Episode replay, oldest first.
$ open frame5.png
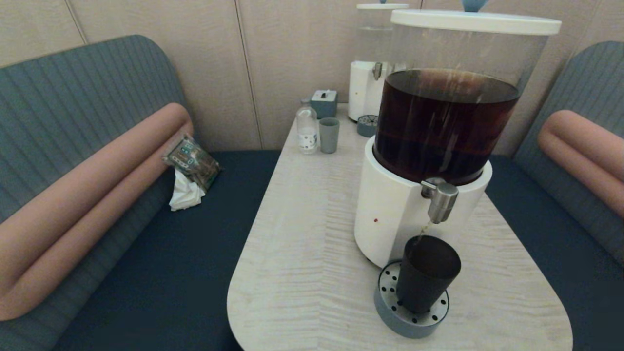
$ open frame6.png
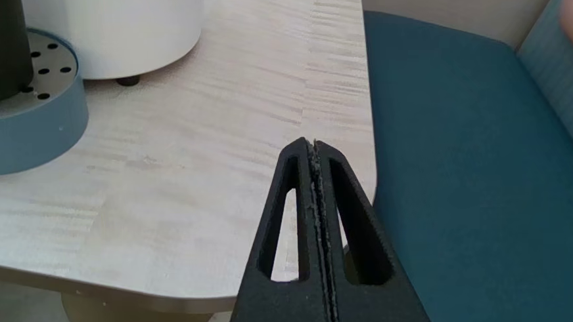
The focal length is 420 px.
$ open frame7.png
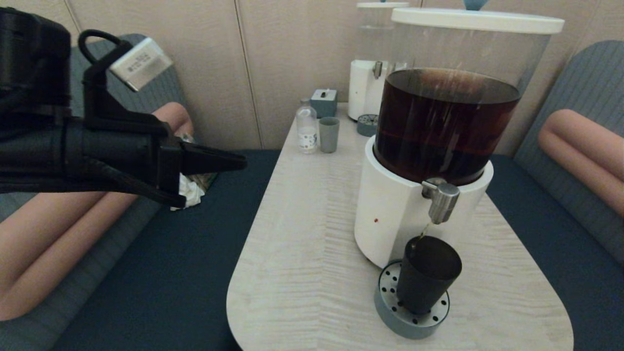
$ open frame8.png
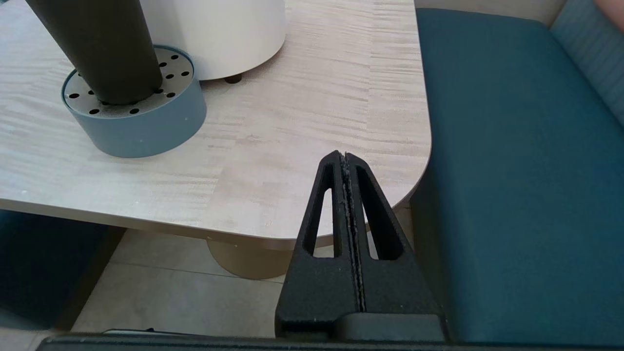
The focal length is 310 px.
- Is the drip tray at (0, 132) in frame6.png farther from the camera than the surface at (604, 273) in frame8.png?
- no
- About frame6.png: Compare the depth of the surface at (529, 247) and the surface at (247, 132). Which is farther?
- the surface at (529, 247)
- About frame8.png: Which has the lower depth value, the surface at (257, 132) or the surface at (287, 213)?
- the surface at (287, 213)
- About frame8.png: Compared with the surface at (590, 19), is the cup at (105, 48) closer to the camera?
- yes
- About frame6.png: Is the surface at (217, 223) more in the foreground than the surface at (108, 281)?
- no
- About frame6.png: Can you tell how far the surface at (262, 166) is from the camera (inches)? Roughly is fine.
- around 14 inches
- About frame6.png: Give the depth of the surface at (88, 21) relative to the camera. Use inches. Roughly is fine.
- around 13 inches
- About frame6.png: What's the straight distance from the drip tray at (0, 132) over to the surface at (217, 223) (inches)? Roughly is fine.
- around 6 inches
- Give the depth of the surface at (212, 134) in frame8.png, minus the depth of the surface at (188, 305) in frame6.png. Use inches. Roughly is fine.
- 3 inches
